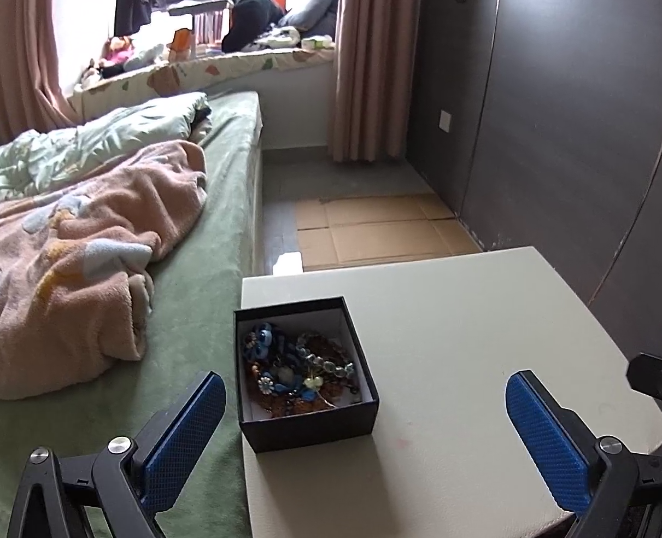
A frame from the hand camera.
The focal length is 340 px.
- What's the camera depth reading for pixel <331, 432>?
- Around 0.246m
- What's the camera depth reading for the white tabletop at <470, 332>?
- Around 0.353m
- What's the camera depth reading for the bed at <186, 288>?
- Around 0.409m
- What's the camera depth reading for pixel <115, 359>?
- Around 0.307m
